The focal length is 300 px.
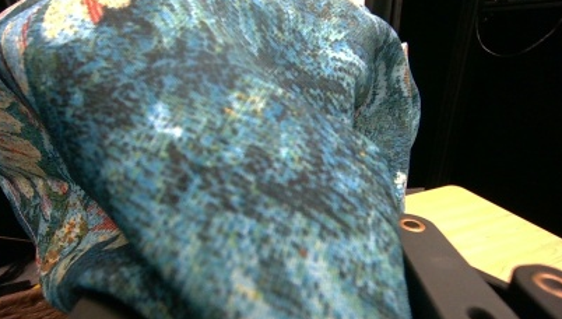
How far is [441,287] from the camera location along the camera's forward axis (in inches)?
2.42

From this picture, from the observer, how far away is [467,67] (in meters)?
1.351

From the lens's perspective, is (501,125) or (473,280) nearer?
(473,280)

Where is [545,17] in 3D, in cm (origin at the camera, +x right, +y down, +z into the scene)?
(93.9, -50.4, 109.2)

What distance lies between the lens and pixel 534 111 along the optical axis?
3.783ft

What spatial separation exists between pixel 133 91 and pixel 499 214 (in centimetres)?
73.9

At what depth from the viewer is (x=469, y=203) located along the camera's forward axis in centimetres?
65.6

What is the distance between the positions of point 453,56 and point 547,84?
0.366 metres

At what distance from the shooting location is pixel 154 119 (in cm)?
6.0

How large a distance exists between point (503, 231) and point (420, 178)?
1.037 m

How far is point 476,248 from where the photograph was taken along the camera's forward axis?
0.522 metres

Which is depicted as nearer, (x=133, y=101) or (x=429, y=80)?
(x=133, y=101)

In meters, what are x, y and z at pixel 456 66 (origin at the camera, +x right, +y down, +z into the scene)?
(0.782, -0.415, 1.361)

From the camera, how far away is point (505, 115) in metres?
1.260

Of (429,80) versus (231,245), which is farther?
(429,80)

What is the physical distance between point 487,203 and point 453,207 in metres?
0.082

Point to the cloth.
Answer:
(222, 167)

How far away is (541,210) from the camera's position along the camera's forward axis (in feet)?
3.842
